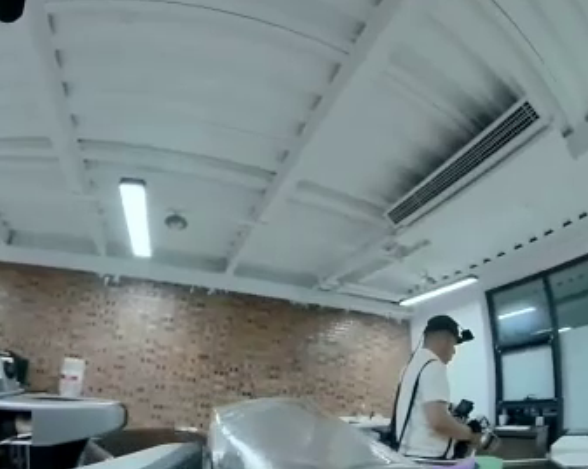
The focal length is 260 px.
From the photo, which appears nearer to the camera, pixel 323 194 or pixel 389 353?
pixel 323 194

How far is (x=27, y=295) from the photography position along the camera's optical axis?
2943 mm

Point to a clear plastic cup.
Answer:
(288, 450)

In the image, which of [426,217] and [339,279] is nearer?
[426,217]

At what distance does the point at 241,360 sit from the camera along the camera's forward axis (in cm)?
413.0

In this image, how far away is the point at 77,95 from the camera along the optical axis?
1967 mm

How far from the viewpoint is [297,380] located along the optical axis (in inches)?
173.69

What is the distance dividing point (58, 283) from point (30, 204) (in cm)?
149.5

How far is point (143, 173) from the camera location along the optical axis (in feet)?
9.761

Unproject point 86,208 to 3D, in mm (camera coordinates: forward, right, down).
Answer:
(2924, -2728, -545)

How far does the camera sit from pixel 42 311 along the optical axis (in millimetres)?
2958

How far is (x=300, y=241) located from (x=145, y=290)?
109.56 inches

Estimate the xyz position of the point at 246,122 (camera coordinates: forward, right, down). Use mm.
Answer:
(2715, -417, -1144)

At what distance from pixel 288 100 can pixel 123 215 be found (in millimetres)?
2832

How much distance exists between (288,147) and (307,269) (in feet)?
8.720

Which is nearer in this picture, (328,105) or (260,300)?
(328,105)

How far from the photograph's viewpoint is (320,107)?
2451mm

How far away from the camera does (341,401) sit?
4.616 m
